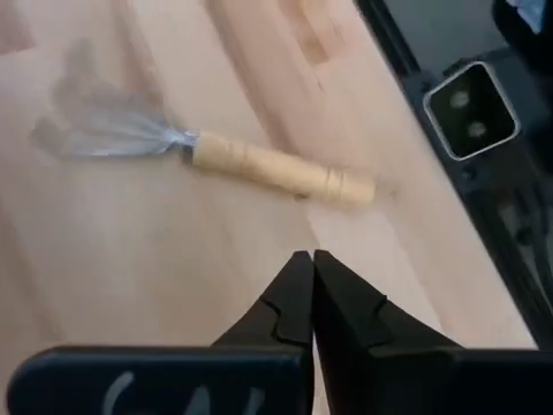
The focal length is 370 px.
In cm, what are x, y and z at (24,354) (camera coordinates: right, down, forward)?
(-10.2, 5.9, 14.9)

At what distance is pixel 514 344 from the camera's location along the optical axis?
21.2 cm

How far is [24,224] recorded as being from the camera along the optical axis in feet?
0.524

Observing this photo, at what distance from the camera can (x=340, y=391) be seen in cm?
7.5

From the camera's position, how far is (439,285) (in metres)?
0.208

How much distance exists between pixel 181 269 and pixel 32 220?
67 mm

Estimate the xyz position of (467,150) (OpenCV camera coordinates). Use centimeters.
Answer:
(10.5, -3.2, 20.5)

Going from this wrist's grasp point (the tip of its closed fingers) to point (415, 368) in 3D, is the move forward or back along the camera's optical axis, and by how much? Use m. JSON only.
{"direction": "back", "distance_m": 0.067}

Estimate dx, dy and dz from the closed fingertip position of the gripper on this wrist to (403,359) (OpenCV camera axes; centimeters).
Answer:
(0.6, -0.1, -6.3)

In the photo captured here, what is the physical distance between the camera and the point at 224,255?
0.179m

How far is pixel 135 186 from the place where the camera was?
176 mm

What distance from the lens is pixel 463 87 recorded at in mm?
195

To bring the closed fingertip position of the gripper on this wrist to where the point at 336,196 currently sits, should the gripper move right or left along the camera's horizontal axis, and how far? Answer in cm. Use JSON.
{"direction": "right", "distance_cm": 2.3}

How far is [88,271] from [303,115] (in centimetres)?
13.4

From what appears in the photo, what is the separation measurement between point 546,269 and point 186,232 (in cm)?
20.8

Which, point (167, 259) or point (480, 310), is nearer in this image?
point (167, 259)

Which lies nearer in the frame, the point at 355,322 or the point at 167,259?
the point at 355,322

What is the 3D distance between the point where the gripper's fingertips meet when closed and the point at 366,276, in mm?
97

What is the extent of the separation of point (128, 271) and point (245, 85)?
0.371ft

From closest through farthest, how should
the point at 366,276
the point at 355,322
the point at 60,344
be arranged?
the point at 355,322
the point at 60,344
the point at 366,276

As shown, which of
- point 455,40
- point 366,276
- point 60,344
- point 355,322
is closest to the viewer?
point 355,322

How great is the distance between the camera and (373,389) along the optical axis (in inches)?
2.21

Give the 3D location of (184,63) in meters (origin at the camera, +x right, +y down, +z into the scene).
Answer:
(-0.048, -0.076, 0.197)

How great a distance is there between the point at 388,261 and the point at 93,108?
0.554 feet

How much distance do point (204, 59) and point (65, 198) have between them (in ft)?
0.328

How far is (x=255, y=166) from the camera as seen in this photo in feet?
0.630

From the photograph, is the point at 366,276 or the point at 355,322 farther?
the point at 366,276
